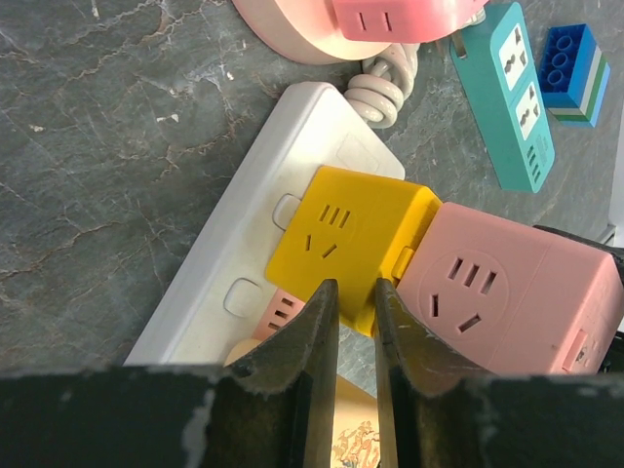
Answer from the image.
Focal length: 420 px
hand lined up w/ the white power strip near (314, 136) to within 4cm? yes
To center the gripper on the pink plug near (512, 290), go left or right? I'm going with right.
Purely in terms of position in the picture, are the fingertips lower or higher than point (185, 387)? In the picture, the fingertips appear higher than point (185, 387).
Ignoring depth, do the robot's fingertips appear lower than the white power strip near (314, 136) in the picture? Yes.
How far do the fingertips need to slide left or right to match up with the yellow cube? 0.3cm right, more or less.
